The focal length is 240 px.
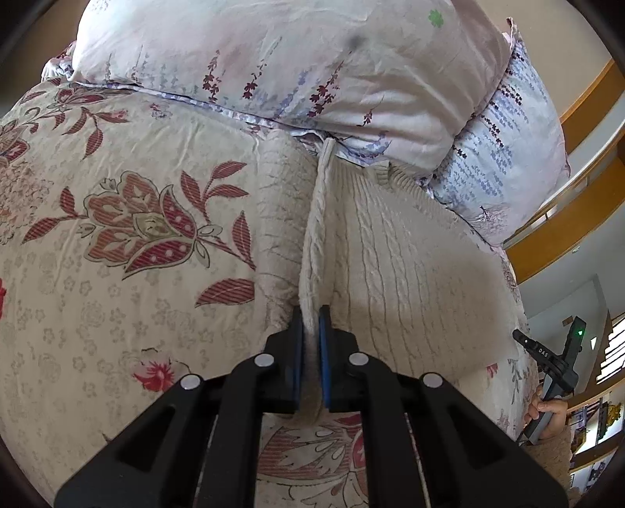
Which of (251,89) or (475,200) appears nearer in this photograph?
(251,89)

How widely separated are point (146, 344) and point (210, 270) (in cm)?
5.6

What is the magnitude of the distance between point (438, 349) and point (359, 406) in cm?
14.2

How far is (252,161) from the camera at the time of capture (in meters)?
0.193

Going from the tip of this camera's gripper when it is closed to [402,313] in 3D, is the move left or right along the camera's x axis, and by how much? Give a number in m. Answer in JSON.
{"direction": "right", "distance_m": 0.068}

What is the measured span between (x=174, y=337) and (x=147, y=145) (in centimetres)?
14.7

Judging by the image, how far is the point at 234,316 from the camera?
0.122 meters

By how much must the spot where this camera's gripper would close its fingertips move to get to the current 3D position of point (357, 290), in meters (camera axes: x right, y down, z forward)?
(0.031, -0.012, 0.024)

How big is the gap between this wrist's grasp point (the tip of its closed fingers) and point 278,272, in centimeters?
3.1

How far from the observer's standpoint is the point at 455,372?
0.174 meters

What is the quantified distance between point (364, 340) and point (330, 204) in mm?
97

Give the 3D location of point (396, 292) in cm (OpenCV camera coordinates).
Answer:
(6.5, 2.8, 17.2)

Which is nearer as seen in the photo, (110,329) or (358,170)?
(110,329)

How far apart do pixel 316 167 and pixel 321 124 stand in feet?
0.240

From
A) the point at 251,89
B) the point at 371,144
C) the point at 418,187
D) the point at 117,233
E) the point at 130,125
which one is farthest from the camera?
the point at 418,187

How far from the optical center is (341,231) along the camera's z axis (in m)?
0.170

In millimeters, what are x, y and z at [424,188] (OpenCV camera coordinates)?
(180, -107, 341)

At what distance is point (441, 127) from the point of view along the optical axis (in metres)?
0.256

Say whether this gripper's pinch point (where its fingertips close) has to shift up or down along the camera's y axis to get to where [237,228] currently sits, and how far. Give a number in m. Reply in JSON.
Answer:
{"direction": "up", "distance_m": 0.053}

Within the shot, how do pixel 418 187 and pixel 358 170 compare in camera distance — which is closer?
pixel 358 170

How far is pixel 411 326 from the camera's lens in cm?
16.3

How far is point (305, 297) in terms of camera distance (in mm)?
122

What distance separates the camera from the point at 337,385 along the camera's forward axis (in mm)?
69

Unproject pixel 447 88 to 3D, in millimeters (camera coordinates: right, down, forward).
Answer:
(164, -201, 202)

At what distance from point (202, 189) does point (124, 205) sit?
57 mm

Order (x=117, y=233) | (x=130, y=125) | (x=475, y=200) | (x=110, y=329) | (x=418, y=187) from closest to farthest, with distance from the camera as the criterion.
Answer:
1. (x=110, y=329)
2. (x=117, y=233)
3. (x=130, y=125)
4. (x=418, y=187)
5. (x=475, y=200)

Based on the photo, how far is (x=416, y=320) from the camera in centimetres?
16.9
